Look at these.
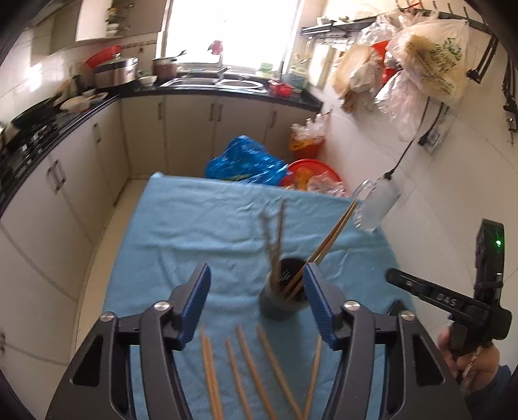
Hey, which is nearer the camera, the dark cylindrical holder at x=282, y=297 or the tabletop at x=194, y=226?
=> The dark cylindrical holder.
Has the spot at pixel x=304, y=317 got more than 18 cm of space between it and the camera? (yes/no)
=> Yes.
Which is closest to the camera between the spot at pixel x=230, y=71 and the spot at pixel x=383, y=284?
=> The spot at pixel x=383, y=284.
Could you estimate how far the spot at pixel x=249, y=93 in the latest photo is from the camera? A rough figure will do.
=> Roughly 112 cm.
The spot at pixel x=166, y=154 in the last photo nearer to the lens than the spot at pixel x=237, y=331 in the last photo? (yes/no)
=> No.
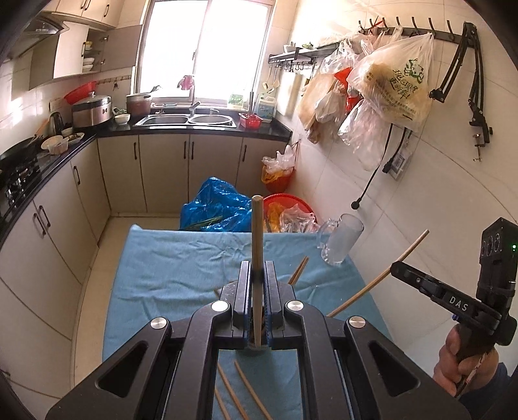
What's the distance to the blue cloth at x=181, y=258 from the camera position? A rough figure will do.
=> Roughly 49 cm.
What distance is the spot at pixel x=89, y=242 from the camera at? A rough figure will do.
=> Roughly 103 cm.
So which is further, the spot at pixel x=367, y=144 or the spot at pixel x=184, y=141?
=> The spot at pixel x=184, y=141.
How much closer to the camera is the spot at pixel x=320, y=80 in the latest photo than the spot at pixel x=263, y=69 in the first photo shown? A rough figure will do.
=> 61 cm.
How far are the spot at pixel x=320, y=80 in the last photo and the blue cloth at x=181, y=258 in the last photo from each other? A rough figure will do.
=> Roughly 101 cm.
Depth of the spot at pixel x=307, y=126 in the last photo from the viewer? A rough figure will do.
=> Roughly 93 cm.
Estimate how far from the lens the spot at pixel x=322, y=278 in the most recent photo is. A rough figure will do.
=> Roughly 53 cm.
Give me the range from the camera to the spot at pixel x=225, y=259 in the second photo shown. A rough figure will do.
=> Roughly 52 cm.
